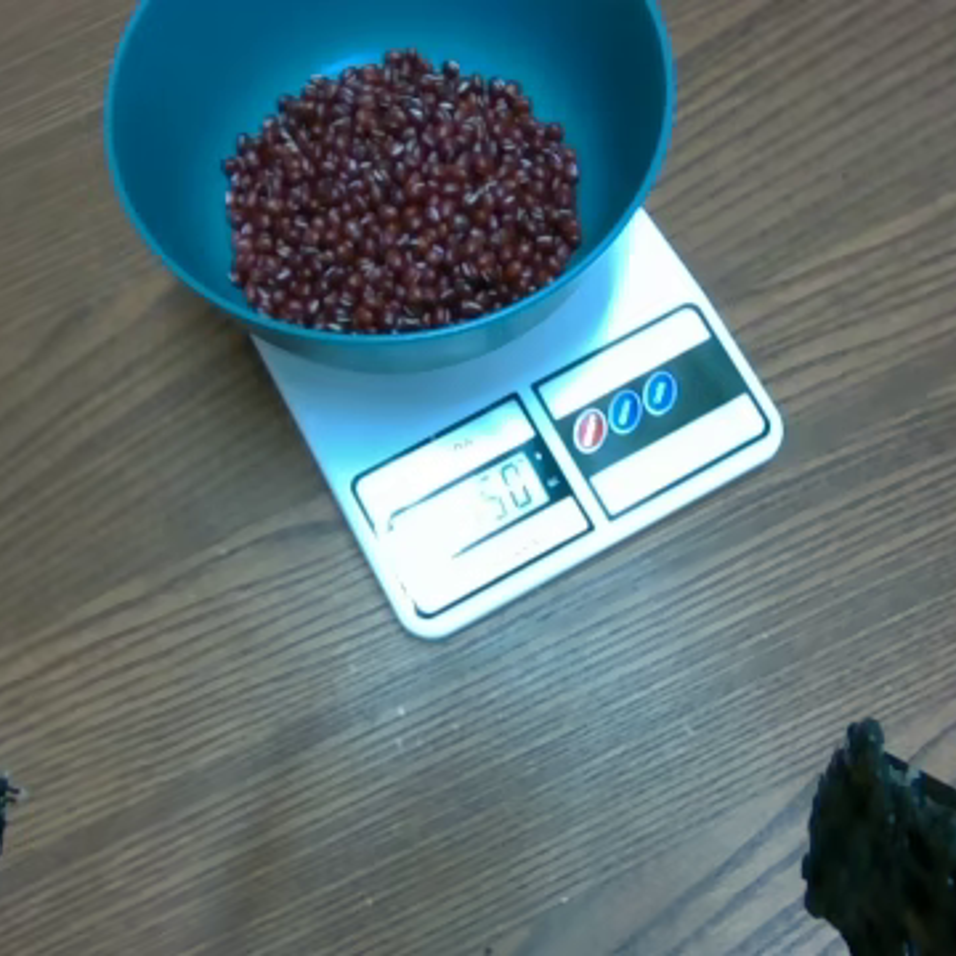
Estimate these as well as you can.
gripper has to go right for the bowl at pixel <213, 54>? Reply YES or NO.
NO
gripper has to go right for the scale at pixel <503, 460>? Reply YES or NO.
YES
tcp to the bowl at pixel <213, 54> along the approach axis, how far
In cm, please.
25.6 centimetres
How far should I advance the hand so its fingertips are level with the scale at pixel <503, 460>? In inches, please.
8.1 inches
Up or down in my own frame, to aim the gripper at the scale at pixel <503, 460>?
down
